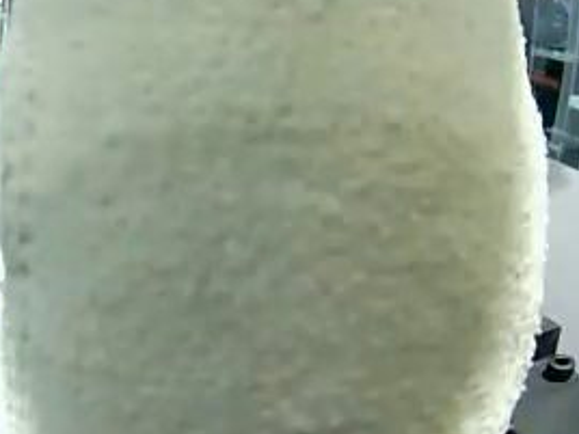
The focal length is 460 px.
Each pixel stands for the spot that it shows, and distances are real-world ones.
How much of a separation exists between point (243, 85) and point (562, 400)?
0.085 metres

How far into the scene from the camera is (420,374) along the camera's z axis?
5.5 cm

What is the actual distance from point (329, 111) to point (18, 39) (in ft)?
0.131

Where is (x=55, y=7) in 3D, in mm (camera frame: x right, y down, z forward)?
(-29, -25, 46)

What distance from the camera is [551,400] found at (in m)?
0.076

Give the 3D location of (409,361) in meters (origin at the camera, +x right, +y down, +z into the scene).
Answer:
(0.015, 0.019, 0.055)

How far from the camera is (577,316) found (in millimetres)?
166

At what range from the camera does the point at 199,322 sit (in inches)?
1.96

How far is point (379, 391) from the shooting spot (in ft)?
0.179

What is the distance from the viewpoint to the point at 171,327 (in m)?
0.050

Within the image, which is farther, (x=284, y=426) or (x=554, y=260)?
(x=554, y=260)

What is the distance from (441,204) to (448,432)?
0.110 ft

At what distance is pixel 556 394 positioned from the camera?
0.255 ft

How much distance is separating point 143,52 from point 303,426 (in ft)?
0.159

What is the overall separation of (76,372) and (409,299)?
0.133 feet

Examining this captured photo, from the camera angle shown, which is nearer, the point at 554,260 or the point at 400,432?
the point at 400,432

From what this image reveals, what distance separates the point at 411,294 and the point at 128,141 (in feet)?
0.122

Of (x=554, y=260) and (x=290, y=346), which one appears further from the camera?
(x=554, y=260)

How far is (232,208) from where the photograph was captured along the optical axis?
4.9 centimetres

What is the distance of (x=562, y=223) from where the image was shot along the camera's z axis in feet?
0.831

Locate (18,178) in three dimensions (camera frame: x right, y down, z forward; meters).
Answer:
(-0.033, -0.003, 0.049)
